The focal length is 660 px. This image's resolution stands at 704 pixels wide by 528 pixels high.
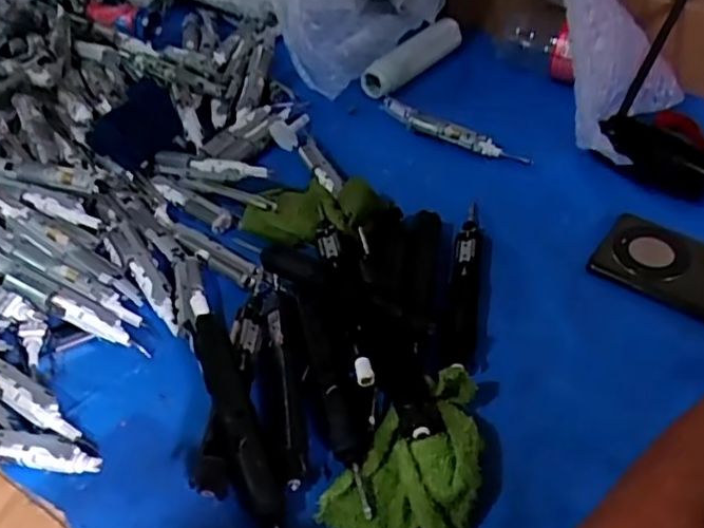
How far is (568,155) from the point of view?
554 millimetres

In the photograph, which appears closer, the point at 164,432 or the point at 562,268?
the point at 164,432

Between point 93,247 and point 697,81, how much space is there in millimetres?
637

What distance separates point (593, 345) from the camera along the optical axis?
1.437ft

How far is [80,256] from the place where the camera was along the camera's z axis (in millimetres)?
477

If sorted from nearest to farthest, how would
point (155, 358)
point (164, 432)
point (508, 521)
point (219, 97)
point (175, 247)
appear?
1. point (508, 521)
2. point (164, 432)
3. point (155, 358)
4. point (175, 247)
5. point (219, 97)

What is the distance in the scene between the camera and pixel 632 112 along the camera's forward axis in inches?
24.10

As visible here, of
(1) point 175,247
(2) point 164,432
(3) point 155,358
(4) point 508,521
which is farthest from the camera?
(1) point 175,247

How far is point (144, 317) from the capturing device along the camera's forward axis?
1.517ft

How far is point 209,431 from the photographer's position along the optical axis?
38.2 centimetres

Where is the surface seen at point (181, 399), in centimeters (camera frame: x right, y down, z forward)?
(-10.6, 8.5, 41.5)

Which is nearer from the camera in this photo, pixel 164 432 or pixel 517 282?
pixel 164 432

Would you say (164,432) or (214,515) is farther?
(164,432)

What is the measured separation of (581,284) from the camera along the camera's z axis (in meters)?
0.469

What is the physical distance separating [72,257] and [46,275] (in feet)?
0.069

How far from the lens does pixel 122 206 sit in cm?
51.9

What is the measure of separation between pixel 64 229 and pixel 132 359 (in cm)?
12.3

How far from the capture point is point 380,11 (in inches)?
29.88

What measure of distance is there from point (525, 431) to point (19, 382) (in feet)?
1.010

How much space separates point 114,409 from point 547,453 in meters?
0.266

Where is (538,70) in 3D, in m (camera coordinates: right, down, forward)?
(0.189, -0.195, 0.668)

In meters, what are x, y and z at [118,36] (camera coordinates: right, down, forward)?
(-0.244, -0.238, 0.723)

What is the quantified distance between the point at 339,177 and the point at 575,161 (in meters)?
0.198
